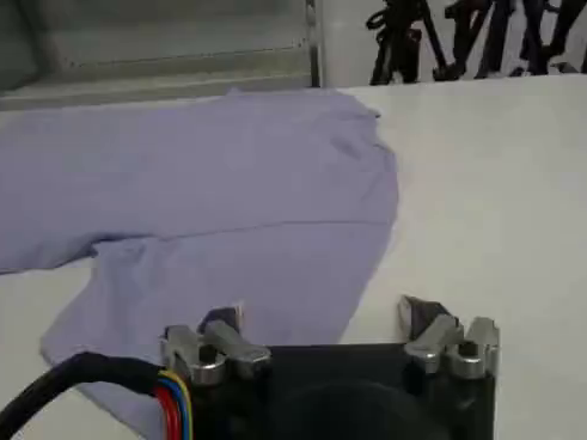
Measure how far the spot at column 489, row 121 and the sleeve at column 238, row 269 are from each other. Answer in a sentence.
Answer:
It comes to 0.363 m.
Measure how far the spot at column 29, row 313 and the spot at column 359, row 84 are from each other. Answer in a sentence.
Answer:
It comes to 1.274 m.
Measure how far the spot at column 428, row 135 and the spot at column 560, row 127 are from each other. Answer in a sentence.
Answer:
It comes to 0.149 m.
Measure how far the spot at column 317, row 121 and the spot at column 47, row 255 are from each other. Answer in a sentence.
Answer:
It comes to 0.327 m.
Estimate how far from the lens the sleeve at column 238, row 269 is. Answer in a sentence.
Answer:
The sleeve at column 238, row 269 sits about 0.275 m away.
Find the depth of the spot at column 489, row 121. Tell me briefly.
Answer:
Roughly 0.461 m.
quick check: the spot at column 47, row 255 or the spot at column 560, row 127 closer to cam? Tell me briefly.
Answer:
The spot at column 47, row 255.
